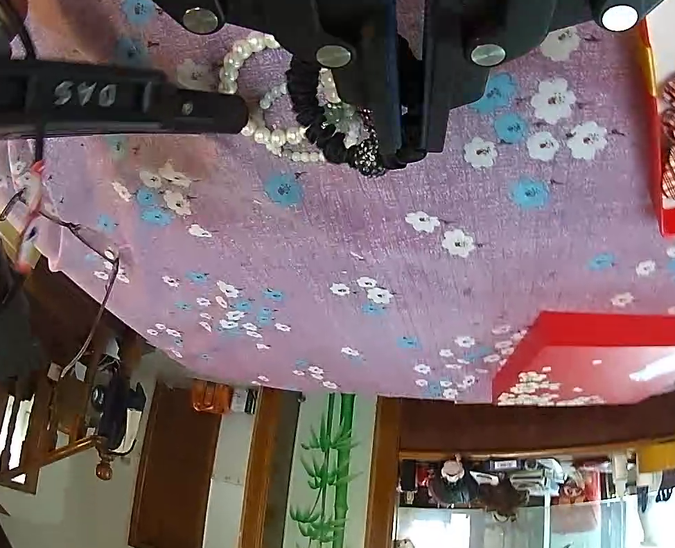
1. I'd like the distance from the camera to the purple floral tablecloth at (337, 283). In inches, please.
Roughly 14.9 inches
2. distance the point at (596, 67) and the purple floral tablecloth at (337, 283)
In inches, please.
Roughly 10.8 inches
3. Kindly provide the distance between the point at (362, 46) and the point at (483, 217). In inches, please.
Roughly 8.4 inches
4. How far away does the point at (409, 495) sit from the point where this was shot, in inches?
Roughly 29.7 inches
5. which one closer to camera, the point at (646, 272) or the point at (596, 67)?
The point at (596, 67)
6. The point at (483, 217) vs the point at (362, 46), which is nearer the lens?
The point at (362, 46)
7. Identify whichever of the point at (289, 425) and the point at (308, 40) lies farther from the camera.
The point at (289, 425)
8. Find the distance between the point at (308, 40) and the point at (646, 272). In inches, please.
Roughly 13.2 inches
